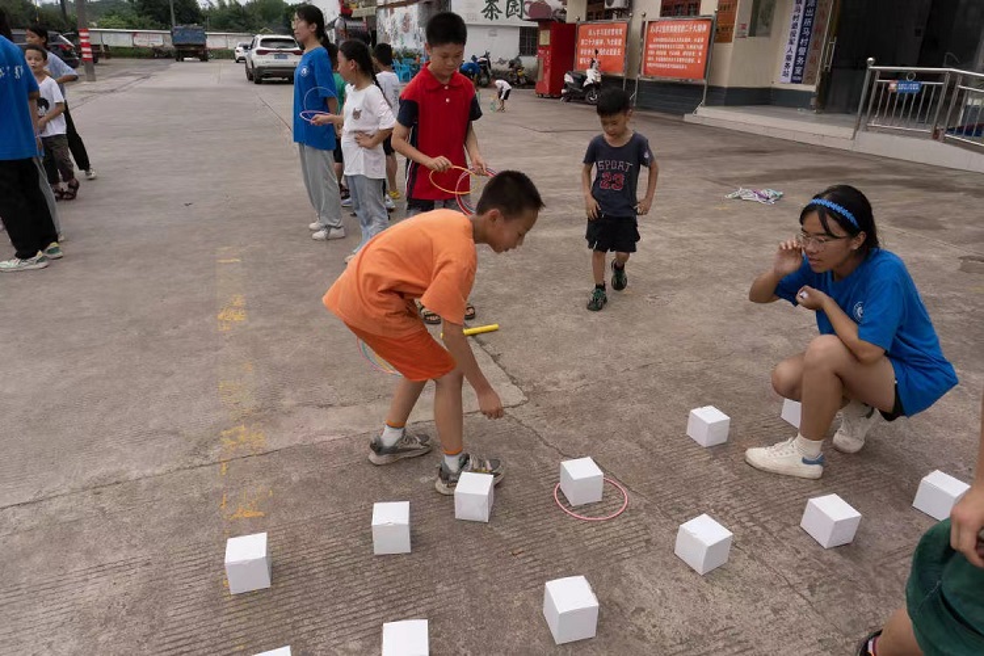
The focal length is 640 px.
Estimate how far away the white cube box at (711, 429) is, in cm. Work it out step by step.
Endpoints: (686, 426), (729, 426)
Real size ≈ 20.0 cm
Size in the image = 729 − 686 = 43 px
Distance = focal length × real size ÷ size in the image = 640 × 20.0 ÷ 43 = 297.7 cm
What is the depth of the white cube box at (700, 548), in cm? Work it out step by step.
Endpoints: (679, 526), (726, 561)
Real size ≈ 20.9 cm
Size in the image = √((726 − 679)² + (561 − 526)²) = 59 px
Distance = focal length × real size ÷ size in the image = 640 × 20.9 ÷ 59 = 226.7 cm
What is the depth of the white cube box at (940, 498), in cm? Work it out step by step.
Endpoints: (949, 474), (927, 515)
Real size ≈ 18.1 cm
Size in the image = √((949 − 927)² + (515 − 474)²) = 47 px
Distance = focal length × real size ÷ size in the image = 640 × 18.1 ÷ 47 = 246.5 cm
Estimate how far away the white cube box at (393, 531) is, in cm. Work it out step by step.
Endpoints: (390, 501), (390, 554)
Real size ≈ 18.9 cm
Size in the image = 554 − 501 = 53 px
Distance = focal length × real size ÷ size in the image = 640 × 18.9 ÷ 53 = 228.2 cm
